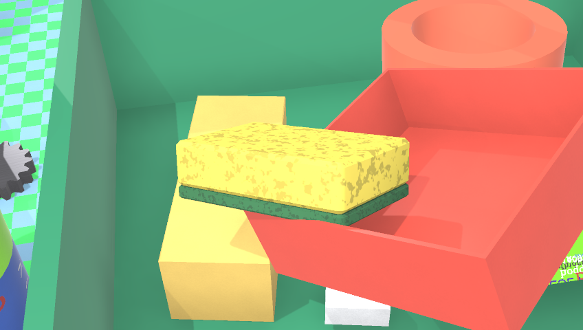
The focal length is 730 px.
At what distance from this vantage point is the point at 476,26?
0.495m

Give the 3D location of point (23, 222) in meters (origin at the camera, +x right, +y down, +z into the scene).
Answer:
(-0.179, 0.038, 0.485)

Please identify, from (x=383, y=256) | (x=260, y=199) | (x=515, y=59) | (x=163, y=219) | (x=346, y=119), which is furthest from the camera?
(x=163, y=219)

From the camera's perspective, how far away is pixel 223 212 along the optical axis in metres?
0.410

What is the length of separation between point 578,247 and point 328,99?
234 millimetres

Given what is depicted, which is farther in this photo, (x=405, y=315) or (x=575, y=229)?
(x=405, y=315)

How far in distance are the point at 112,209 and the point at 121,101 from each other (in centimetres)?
11.9

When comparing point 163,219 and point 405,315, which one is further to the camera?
point 163,219

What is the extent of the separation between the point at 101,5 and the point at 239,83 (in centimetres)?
12.1

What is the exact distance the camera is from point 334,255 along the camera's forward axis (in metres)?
0.305

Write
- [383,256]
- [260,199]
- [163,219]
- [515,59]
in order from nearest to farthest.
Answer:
[383,256]
[260,199]
[515,59]
[163,219]

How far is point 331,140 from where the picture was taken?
0.333m

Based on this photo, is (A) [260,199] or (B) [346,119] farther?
(B) [346,119]

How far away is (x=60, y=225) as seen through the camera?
0.318m

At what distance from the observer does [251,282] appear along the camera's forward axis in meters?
0.394

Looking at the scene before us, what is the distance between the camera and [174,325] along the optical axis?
1.371ft

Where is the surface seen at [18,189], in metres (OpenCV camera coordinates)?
(-0.189, 0.017, 0.504)

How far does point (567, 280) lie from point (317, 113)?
0.755 feet

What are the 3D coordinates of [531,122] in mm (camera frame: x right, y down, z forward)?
(117, -21, 353)

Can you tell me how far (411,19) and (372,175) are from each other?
0.197 meters

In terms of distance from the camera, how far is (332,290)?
1.358ft

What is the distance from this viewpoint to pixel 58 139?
1.185 ft

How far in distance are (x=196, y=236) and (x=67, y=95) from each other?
10.2 cm
